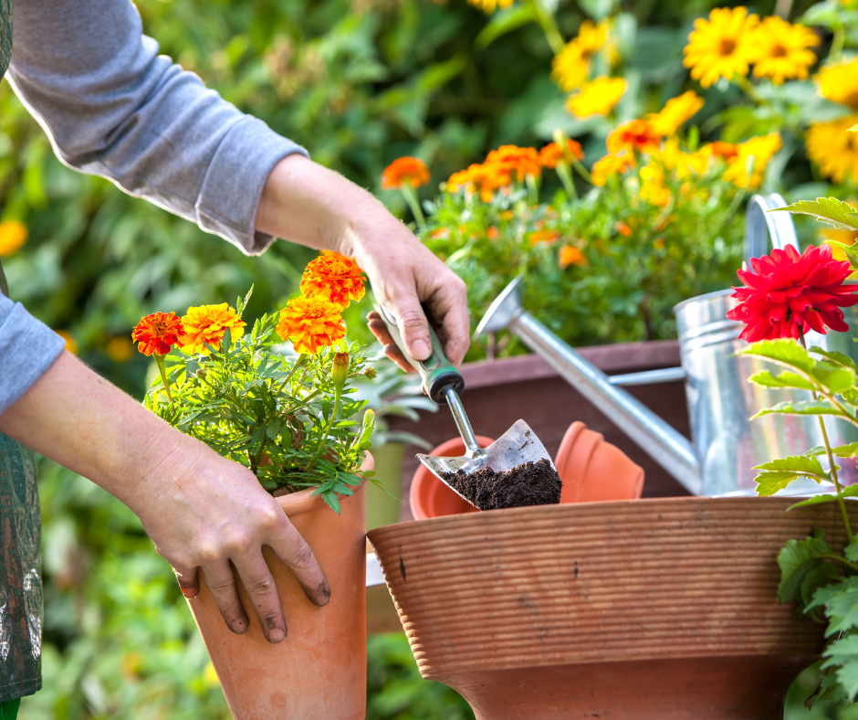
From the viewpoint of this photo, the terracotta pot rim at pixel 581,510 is 101.1 centimetres away.
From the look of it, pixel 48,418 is 105.9 centimetres from the camera.
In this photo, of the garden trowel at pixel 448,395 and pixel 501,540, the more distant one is the garden trowel at pixel 448,395.
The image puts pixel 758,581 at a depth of 101.8 centimetres.
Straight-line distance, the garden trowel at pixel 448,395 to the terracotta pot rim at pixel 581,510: 29.5 centimetres.
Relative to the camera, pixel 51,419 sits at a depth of 105.9 centimetres.
